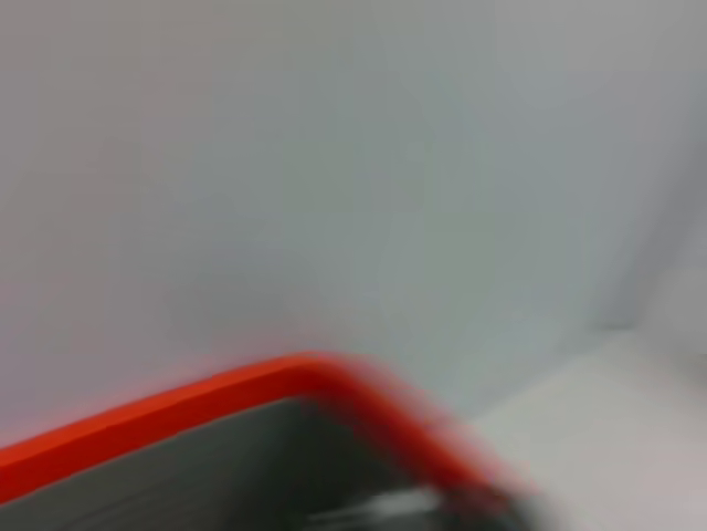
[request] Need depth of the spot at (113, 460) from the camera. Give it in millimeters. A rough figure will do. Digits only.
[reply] 322
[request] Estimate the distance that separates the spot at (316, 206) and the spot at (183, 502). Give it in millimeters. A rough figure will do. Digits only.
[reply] 180
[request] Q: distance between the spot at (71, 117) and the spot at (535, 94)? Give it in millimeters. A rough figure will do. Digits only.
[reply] 311
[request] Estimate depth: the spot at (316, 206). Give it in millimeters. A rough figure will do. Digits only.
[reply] 351
